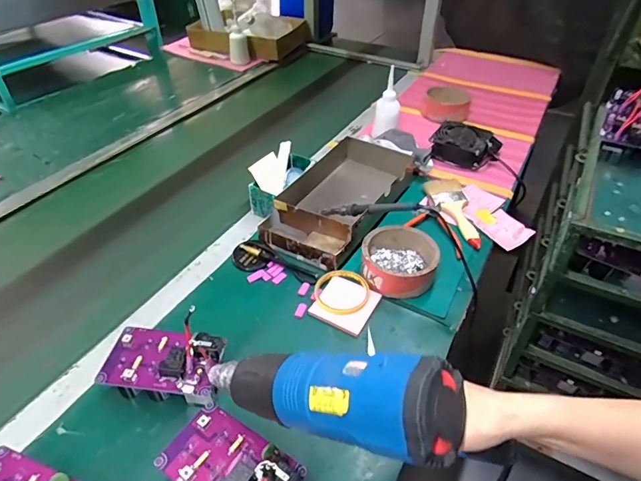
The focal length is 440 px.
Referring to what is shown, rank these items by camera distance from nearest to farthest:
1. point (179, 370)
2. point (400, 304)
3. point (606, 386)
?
1. point (179, 370)
2. point (400, 304)
3. point (606, 386)

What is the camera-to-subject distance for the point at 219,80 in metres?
1.515

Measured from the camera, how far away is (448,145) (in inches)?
37.83

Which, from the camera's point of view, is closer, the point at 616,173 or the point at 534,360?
the point at 616,173

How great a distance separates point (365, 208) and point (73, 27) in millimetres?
1855

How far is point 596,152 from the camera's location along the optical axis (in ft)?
2.938

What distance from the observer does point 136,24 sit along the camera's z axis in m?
1.459

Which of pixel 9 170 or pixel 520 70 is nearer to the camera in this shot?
pixel 9 170

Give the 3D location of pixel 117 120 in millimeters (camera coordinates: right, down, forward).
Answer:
(-527, -312, 1133)

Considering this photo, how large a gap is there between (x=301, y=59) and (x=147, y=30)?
532 millimetres

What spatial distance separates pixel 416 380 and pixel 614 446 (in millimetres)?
173

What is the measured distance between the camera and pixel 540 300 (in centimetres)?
85.7

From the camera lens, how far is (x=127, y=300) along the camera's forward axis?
0.716m

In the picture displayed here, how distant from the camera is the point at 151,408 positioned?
0.553 metres

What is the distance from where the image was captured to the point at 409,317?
66.3cm

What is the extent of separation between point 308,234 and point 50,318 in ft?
1.393

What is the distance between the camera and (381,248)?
75.0cm

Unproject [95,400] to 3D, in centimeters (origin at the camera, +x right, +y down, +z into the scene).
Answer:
(-28.7, 20.3, 55.7)

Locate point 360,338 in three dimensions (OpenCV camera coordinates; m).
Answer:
(0.058, 0.142, 0.633)

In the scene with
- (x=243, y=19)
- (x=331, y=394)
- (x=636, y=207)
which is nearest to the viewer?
(x=331, y=394)

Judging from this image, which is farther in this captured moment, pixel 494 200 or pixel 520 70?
pixel 520 70

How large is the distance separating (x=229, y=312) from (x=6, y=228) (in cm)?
44.9

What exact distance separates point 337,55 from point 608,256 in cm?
109.0
